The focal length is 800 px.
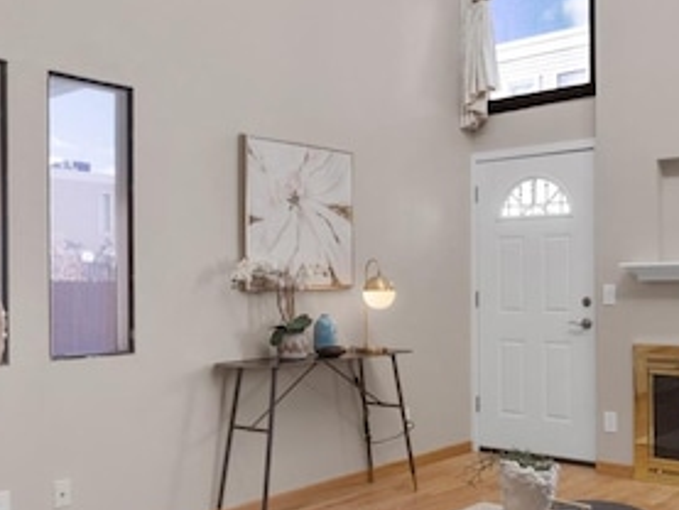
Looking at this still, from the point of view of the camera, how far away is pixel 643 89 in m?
4.68

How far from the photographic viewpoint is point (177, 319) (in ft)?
12.8

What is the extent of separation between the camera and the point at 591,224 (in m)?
5.02

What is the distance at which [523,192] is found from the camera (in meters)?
5.35

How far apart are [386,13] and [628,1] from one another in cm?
147

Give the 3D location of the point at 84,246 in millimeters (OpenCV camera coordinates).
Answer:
(-1083, -28, 3644)

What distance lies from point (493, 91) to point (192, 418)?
117 inches

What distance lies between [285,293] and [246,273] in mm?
361

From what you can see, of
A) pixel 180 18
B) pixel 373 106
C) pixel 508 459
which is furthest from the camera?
pixel 373 106

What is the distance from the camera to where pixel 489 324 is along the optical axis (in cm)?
544

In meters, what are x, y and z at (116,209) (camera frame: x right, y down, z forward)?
(-0.98, -0.19, 3.75)

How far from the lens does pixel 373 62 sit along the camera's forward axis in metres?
4.93

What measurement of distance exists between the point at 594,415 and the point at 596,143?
1.72 meters

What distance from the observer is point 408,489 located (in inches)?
181

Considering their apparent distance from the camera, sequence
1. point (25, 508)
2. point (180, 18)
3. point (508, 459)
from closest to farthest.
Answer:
1. point (508, 459)
2. point (25, 508)
3. point (180, 18)

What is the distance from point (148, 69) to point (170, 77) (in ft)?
0.38

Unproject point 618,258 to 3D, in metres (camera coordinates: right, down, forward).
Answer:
(1.71, 0.02, 4.75)

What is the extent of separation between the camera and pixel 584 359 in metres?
4.99

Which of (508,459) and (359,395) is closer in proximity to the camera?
(508,459)

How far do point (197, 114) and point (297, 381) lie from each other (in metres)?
1.46

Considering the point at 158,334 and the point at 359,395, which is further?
the point at 359,395

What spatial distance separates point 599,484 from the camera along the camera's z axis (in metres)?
4.56
